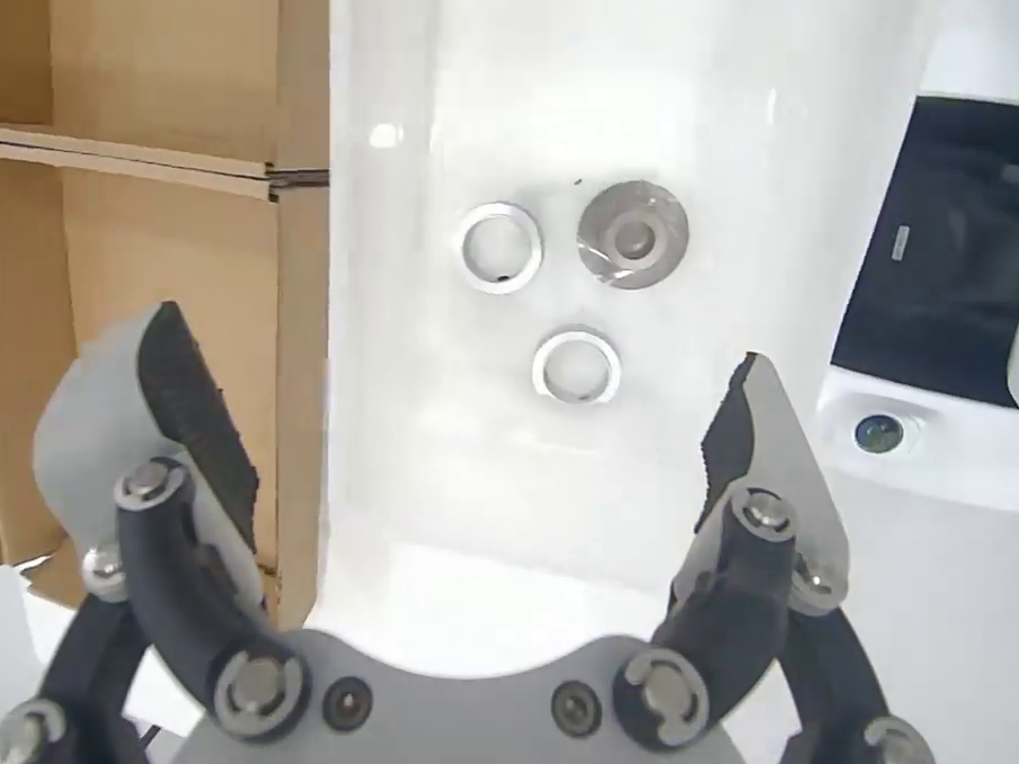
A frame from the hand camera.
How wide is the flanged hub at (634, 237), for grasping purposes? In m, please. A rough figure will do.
Approximately 0.05 m.
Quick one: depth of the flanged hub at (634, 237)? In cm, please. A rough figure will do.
Approximately 26 cm.
